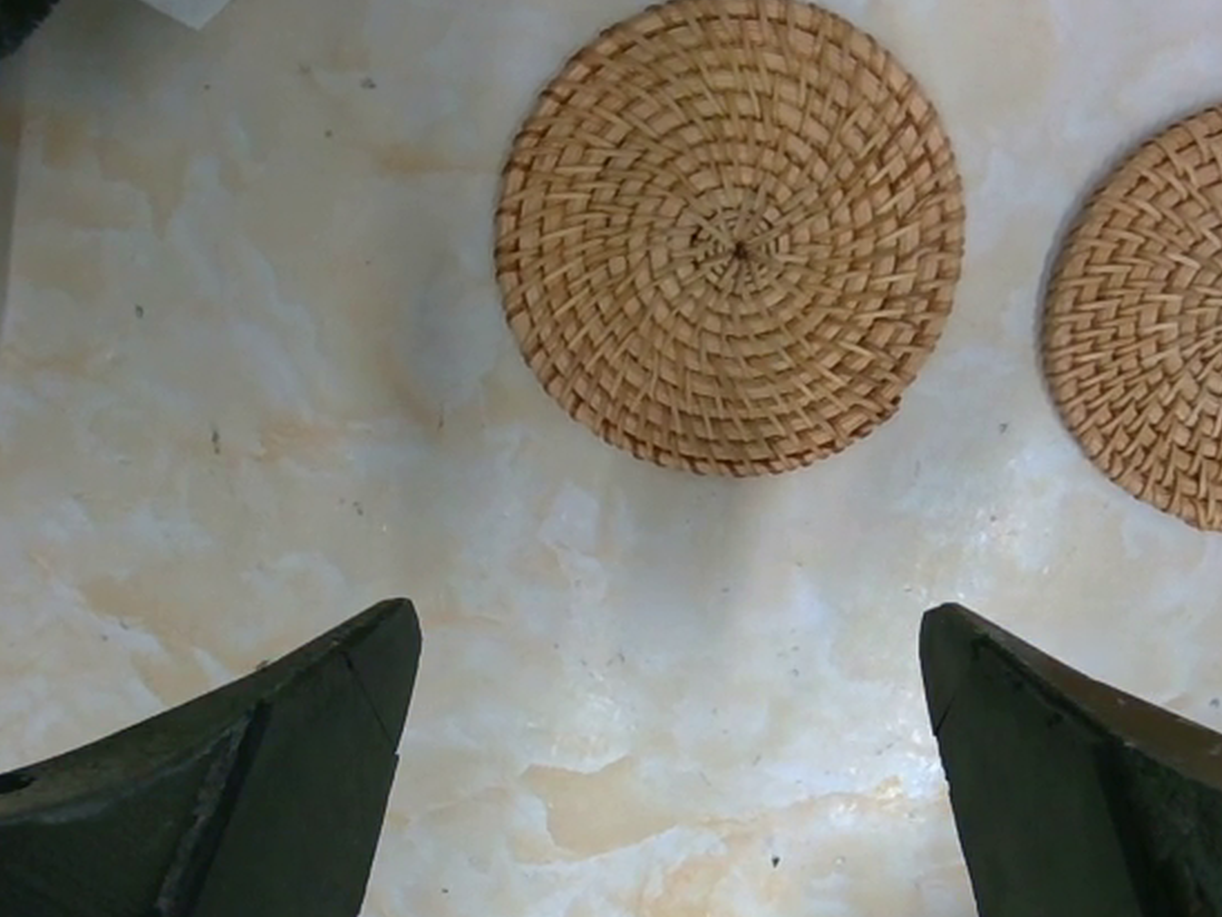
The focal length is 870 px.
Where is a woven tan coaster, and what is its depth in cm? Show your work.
Position in the image: (730, 221)
Opposite edges: (505, 180), (952, 283)
Span in the image = sqrt((952 - 505)^2 + (283 - 180)^2) = 459 px
Real span: about 10.4 cm
Distance from the camera = focal length * real span / span in the image = 870 * 10.4 / 459 = 19.7 cm
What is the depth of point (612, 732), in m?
0.229
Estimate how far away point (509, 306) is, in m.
0.201
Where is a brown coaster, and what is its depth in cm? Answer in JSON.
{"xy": [1205, 311], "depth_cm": 20.1}
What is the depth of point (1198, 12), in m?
0.192
